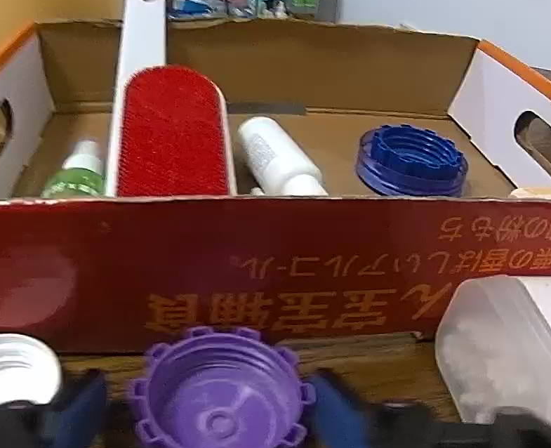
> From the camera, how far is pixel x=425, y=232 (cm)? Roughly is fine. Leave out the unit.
16
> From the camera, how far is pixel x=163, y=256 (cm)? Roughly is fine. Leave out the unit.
15
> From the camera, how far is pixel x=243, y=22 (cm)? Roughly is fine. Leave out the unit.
34
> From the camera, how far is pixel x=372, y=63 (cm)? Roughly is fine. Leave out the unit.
37
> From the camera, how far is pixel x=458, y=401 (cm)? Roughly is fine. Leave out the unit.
17
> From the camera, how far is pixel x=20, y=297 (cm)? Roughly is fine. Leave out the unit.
16
